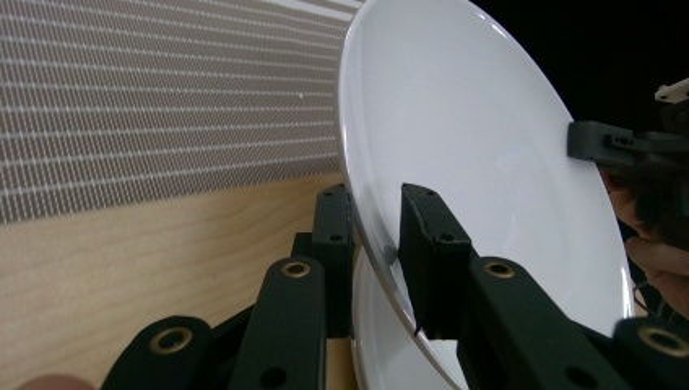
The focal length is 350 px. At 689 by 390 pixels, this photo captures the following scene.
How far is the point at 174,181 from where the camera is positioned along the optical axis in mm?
175

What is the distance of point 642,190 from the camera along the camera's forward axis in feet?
0.785

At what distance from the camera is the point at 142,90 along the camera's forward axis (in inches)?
7.30

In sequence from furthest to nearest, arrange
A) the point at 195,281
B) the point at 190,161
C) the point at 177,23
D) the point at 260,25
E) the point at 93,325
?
1. the point at 260,25
2. the point at 177,23
3. the point at 190,161
4. the point at 195,281
5. the point at 93,325

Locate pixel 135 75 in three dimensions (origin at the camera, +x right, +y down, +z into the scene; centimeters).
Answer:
(-11.1, -6.4, 18.7)

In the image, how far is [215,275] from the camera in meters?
0.168

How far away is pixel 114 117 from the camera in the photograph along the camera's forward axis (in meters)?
0.171

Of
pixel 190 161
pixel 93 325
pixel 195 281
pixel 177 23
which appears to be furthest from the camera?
pixel 177 23

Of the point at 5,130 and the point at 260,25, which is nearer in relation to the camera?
the point at 5,130

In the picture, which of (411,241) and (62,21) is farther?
(62,21)

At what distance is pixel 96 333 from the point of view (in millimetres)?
133

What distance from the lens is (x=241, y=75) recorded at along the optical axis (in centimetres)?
23.1

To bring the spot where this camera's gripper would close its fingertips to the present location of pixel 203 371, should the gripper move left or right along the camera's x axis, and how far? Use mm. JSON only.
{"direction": "left", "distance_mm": 32}

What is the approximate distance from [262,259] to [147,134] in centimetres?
8.6

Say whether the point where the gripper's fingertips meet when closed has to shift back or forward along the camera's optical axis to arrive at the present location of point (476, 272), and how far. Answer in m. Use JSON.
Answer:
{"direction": "back", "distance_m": 0.046}

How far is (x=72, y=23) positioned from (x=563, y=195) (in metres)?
0.285

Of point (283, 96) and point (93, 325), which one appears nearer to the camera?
point (93, 325)

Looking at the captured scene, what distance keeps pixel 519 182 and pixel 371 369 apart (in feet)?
0.422

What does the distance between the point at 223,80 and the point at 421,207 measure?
0.179m

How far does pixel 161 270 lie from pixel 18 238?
0.051 meters

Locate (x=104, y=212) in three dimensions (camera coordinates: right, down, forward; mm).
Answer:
(-104, 7, 152)

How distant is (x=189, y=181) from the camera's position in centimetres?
17.9

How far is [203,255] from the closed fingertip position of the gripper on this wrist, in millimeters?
96

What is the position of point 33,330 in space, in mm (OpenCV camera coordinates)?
(-110, 48, 124)

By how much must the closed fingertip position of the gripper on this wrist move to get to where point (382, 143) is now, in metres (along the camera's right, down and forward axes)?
(0.006, -0.029, 0.034)

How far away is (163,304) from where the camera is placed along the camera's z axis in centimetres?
15.0

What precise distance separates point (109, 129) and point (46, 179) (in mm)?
36
